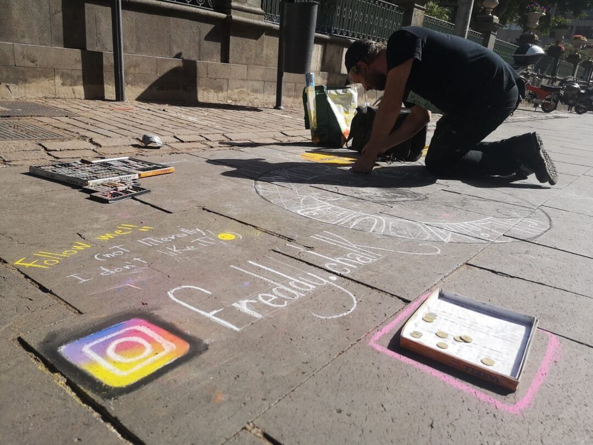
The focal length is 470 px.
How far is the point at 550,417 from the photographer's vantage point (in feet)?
4.26

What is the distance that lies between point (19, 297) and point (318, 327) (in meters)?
1.08

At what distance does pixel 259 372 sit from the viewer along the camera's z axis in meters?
1.39

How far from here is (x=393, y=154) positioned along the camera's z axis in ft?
16.1

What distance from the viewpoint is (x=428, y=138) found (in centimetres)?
676

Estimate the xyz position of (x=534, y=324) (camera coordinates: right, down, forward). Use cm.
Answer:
(85, 36, 166)

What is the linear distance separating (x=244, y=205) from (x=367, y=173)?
155 cm

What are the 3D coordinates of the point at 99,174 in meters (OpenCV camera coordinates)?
(-1.37, -0.33, 3.23)

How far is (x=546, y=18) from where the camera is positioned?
29.8 m

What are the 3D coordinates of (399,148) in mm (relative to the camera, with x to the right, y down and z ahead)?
(1075, -771, 4871)

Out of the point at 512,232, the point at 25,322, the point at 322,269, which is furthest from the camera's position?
the point at 512,232

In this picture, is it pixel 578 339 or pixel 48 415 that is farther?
pixel 578 339

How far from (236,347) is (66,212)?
5.21 ft

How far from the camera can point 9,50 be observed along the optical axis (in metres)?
5.98

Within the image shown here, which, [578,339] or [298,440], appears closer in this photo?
[298,440]

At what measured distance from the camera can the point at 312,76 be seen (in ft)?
18.4

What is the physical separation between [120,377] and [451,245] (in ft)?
6.11

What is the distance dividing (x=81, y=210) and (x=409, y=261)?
5.99ft

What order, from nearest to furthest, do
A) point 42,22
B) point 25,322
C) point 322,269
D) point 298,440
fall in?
point 298,440, point 25,322, point 322,269, point 42,22

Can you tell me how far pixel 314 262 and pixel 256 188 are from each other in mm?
1344

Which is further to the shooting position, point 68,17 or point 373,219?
point 68,17

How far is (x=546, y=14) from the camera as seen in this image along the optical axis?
97.3 ft

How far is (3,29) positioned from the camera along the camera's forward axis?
598cm
